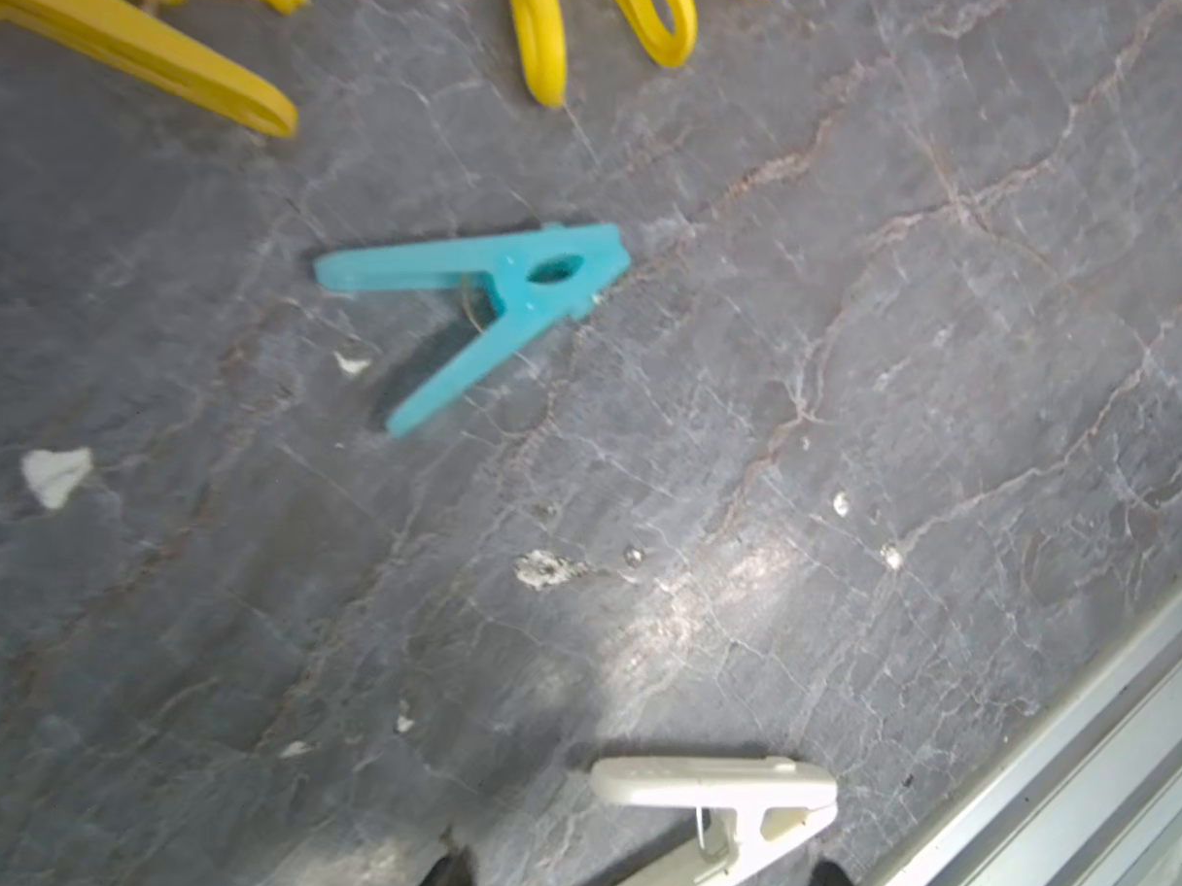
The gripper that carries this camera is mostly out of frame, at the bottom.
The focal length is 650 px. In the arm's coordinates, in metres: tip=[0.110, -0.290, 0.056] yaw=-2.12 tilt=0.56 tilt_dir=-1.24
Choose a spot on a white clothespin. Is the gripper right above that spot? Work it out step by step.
White clothespin: pixel (693, 850)
Going straight down, the gripper lands at: (549, 760)
Offset right in the picture: about 0.032 m
Offset up in the picture: about -0.022 m
Picture right, in the arm's axes = (cos(yaw), sin(yaw)) = (cos(-2.12), sin(-2.12)) = (-0.522, -0.853)
Picture up, in the arm's axes = (-sin(yaw), cos(yaw)) = (0.853, -0.522)
Move = offset right * picture right + offset up * picture up = 0.032 * (-0.522, -0.853) + (-0.022) * (0.853, -0.522) = (-0.035, -0.016) m
New position = tip + move = (0.110, -0.290) + (-0.035, -0.016) = (0.075, -0.306) m
Distance to move = sqrt((-0.035)^2 + (-0.016)^2) = 0.038 m
Lined up (within 0.02 m)? 0.038 >= 0.02, so no
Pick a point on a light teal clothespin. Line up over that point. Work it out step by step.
Light teal clothespin: pixel (504, 305)
Going straight down, the gripper lands at: (549, 760)
Offset right in the picture: about -0.011 m
Offset up in the picture: about 0.086 m
Picture right, in the arm's axes = (cos(yaw), sin(yaw)) = (cos(-2.12), sin(-2.12)) = (-0.522, -0.853)
Picture up, in the arm's axes = (-sin(yaw), cos(yaw)) = (0.853, -0.522)
Move = offset right * picture right + offset up * picture up = -0.011 * (-0.522, -0.853) + 0.086 * (0.853, -0.522) = (0.079, -0.036) m
New position = tip + move = (0.110, -0.290) + (0.079, -0.036) = (0.189, -0.326) m
Distance to move = sqrt(0.079^2 + (-0.036)^2) = 0.087 m
Lined up already (within 0.02 m)? 0.087 >= 0.02, so no
